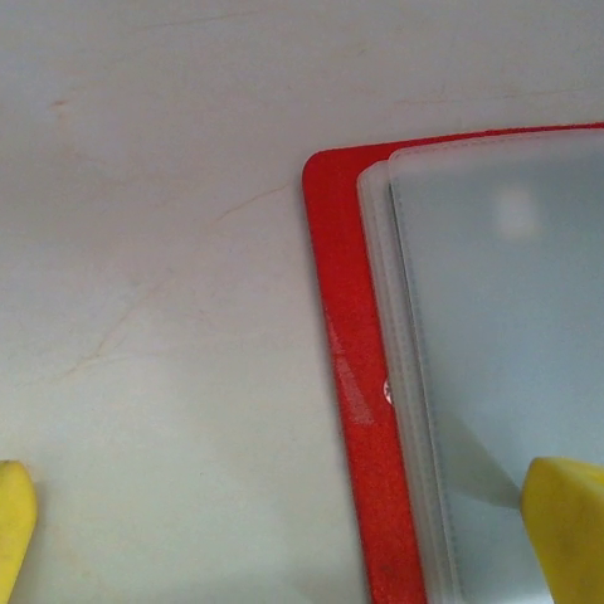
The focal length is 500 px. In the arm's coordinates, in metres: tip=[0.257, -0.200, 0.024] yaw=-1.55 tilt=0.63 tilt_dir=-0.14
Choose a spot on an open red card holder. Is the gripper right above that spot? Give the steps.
Open red card holder: pixel (350, 379)
Where the gripper would land: (271, 476)
Offset right in the image: about 0.016 m
Offset up in the image: about 0.020 m
Image right, in the arm's axes = (cos(yaw), sin(yaw)) = (cos(-1.55), sin(-1.55)) = (0.021, -1.000)
Image up, in the arm's axes = (-sin(yaw), cos(yaw)) = (1.000, 0.021)
Move = offset right * image right + offset up * image up = 0.016 * (0.021, -1.000) + 0.020 * (1.000, 0.021) = (0.020, -0.016) m
New position = tip + move = (0.257, -0.200) + (0.020, -0.016) = (0.277, -0.216) m
Distance to move = sqrt(0.020^2 + (-0.016)^2) = 0.026 m
Lined up (within 0.02 m)? 0.026 >= 0.02, so no
